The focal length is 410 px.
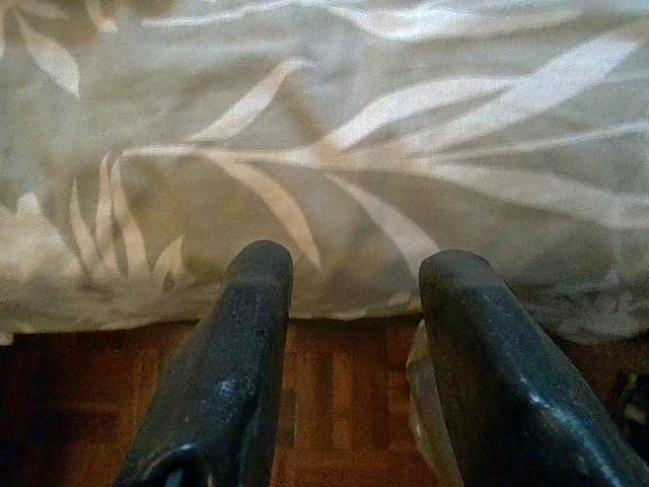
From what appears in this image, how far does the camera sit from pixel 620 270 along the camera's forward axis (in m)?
0.195

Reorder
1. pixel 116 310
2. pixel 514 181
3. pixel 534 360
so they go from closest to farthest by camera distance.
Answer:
pixel 534 360 → pixel 514 181 → pixel 116 310

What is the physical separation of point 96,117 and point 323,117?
10.7 cm

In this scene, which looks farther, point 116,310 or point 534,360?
point 116,310

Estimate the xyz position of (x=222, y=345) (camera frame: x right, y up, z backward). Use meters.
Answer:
(-0.016, -0.015, -0.061)

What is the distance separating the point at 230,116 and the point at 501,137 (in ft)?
0.406

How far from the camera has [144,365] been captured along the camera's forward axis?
0.584m

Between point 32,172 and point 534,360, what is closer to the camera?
point 534,360

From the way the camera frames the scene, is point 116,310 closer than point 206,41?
No

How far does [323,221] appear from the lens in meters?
0.190

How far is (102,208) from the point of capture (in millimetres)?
192

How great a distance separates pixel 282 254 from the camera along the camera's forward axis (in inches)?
4.03

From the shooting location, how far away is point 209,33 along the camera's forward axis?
0.193 m

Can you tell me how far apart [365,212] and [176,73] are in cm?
11.0

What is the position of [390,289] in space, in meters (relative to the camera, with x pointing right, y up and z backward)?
(0.030, -0.023, -0.205)

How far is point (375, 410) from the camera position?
557 millimetres

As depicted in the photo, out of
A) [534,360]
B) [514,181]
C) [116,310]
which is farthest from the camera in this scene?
[116,310]

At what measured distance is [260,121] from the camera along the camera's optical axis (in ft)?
0.615

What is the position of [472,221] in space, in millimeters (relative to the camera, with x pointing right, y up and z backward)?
(65, 11, -187)

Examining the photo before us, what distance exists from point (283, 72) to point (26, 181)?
133mm

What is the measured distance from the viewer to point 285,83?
18.9cm

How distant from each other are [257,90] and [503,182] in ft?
0.396

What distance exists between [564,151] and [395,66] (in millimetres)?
86
